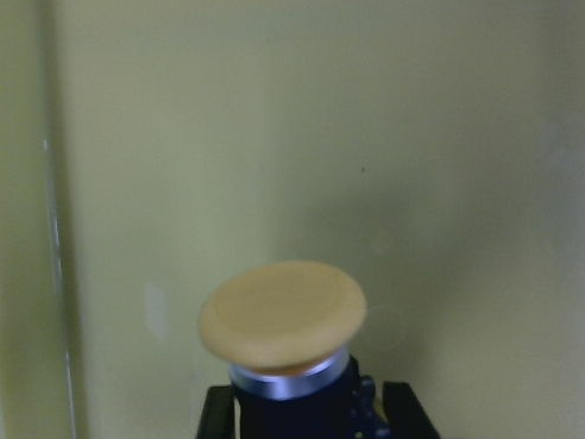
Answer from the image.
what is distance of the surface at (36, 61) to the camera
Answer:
17.0 cm.
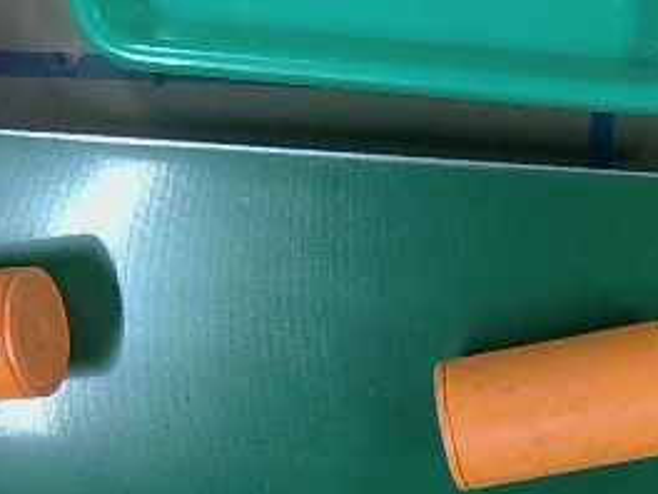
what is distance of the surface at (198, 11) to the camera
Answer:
48.6 cm.
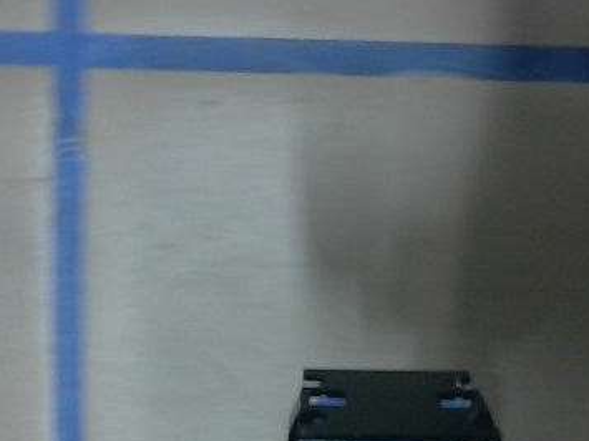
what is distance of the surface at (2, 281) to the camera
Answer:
24.8 cm.
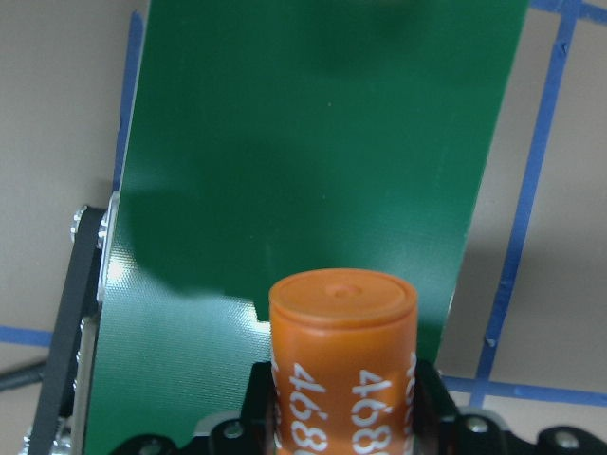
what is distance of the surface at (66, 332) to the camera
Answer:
20.2 cm.
